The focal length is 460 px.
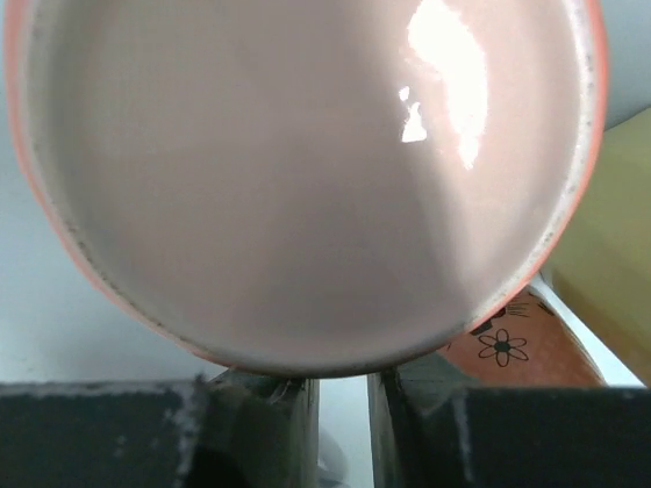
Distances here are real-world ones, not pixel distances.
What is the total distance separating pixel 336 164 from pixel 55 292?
0.448 feet

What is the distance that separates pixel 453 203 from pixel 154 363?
0.149 metres

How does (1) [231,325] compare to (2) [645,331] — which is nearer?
(1) [231,325]

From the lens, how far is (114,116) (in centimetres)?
7.1

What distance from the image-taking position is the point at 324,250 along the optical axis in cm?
7.7

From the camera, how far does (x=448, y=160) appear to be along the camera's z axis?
0.074 meters

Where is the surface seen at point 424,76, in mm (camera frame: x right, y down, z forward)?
(15, -26, 70)

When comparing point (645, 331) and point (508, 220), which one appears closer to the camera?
point (508, 220)

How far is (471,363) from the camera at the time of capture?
0.462 ft

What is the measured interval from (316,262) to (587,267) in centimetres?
10.2

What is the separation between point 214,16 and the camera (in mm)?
68

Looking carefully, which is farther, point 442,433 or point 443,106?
point 443,106

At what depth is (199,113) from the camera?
0.236 ft

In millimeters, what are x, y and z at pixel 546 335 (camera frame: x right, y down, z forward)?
(72, 30, 143)

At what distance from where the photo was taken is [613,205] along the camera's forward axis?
0.132 m

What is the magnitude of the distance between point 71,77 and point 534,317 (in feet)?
0.471

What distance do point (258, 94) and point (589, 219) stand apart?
0.378 ft

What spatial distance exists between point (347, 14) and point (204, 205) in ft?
0.121

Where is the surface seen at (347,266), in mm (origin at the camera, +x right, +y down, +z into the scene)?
(4, 4, 78)

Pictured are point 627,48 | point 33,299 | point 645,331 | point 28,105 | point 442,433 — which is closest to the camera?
point 442,433

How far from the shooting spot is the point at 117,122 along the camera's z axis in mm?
71

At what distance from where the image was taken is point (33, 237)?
0.155 metres

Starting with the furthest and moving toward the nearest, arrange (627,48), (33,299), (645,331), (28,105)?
(33,299) > (627,48) > (645,331) > (28,105)
